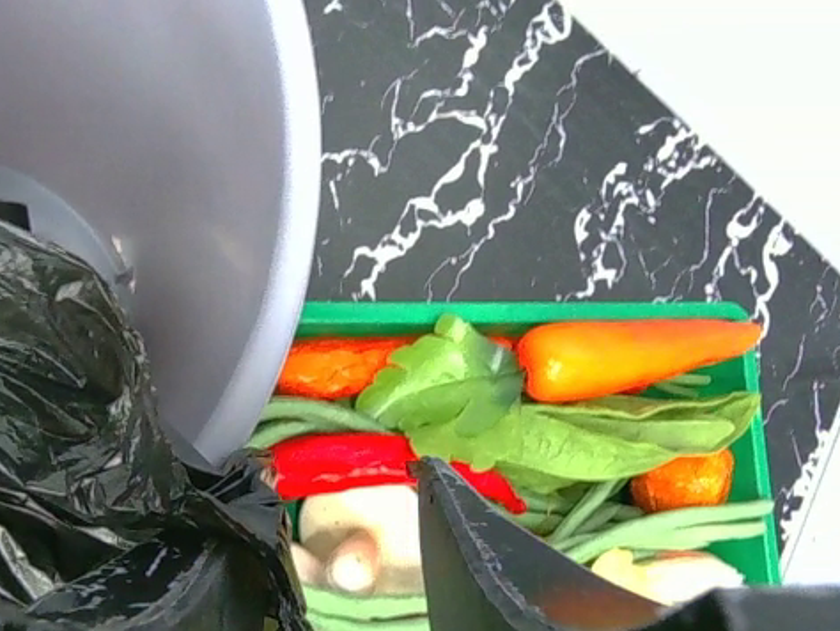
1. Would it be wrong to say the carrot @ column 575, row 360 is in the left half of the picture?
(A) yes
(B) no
(A) yes
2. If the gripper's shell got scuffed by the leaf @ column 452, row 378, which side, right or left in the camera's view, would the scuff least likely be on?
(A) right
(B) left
(B) left
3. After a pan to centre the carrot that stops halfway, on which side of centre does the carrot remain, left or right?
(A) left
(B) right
(B) right
